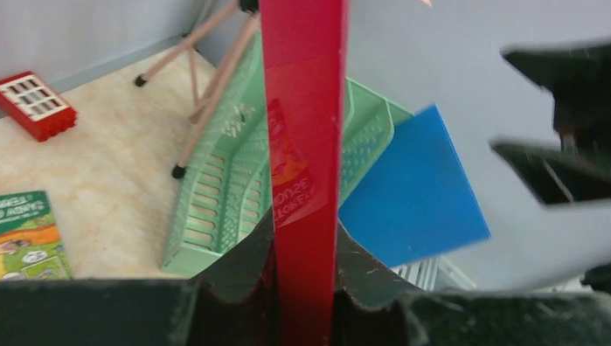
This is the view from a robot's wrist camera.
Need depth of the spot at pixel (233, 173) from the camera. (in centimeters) Estimated at 69.5 cm.
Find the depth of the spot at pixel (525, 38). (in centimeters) 66.0 cm.
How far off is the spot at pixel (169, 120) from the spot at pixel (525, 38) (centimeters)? Around 66.4 cm.
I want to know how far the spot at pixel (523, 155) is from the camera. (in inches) The depth is 11.1 in.
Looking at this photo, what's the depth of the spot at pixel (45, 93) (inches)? The spot at pixel (45, 93) sits about 22.2 in away.
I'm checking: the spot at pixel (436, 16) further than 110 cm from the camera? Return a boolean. False
